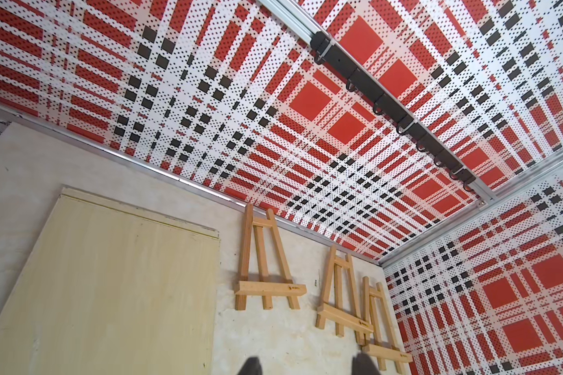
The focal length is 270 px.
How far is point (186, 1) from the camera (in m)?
0.44
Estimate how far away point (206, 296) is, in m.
0.56
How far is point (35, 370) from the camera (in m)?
0.37
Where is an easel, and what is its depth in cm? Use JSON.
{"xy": [265, 287], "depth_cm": 63.5}
